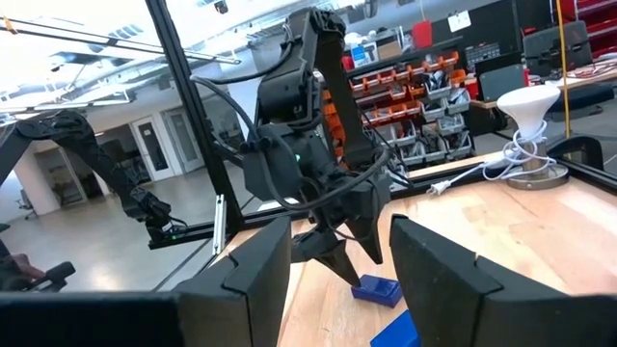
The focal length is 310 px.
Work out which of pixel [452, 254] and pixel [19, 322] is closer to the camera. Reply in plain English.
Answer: The nearer to the camera, of pixel [452, 254] and pixel [19, 322], is pixel [19, 322].
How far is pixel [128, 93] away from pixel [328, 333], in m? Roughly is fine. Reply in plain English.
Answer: As the crow flies, pixel [128, 93] to pixel [328, 333] is 5.6 meters.
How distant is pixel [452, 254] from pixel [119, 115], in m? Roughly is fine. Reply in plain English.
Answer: Straight-line distance, pixel [119, 115] to pixel [452, 254]: 5.8 meters.
